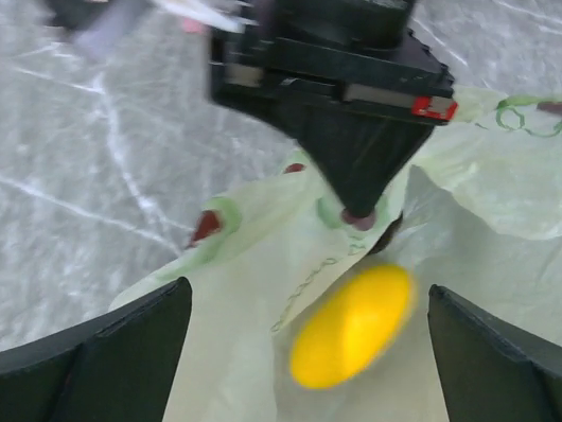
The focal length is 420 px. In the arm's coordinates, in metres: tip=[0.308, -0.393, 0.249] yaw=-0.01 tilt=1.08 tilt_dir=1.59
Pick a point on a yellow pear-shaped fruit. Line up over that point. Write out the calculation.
Yellow pear-shaped fruit: at (363, 317)
Spot straight below the gripper: (329, 310)
Offset right in the image ≈ 0.025 m
Offset up in the image ≈ -0.005 m
Image right, in the arm's axes = (cos(yaw), sin(yaw)) = (cos(-0.01), sin(-0.01)) = (1.000, -0.010)
Image up, in the arm's axes = (-sin(yaw), cos(yaw)) = (0.010, 1.000)
Move = offset right × image right + offset up × image up = 0.025 × (1.000, -0.010) + (-0.005) × (0.010, 1.000) = (0.025, -0.005) m
New position = tip + move = (0.308, -0.393) + (0.025, -0.005) = (0.333, -0.398) m
Length of the move = √(0.025² + (-0.005)²) = 0.025 m
Lined up to begin with (within 0.02 m)? 0.025 ≥ 0.02, so no
